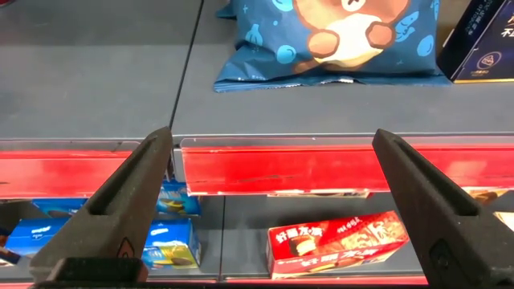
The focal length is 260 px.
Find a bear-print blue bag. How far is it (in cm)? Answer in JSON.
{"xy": [329, 40], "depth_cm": 19.4}
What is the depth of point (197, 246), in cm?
51.3
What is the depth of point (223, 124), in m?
0.20
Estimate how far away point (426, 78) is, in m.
0.24
